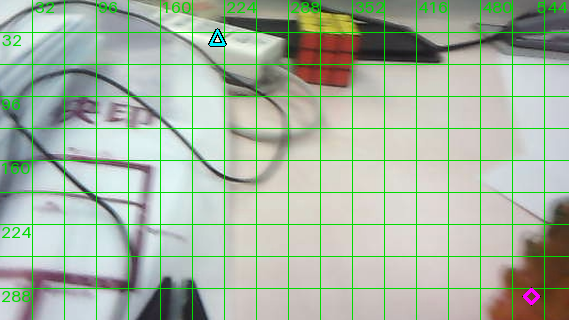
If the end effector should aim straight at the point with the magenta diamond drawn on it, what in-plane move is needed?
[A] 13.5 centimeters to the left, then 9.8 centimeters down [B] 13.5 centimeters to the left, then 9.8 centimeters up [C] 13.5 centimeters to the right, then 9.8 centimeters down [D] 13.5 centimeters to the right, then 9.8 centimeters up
C
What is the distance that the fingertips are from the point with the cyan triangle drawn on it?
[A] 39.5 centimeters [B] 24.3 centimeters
A
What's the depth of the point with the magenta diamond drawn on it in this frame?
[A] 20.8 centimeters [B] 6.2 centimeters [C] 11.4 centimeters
A
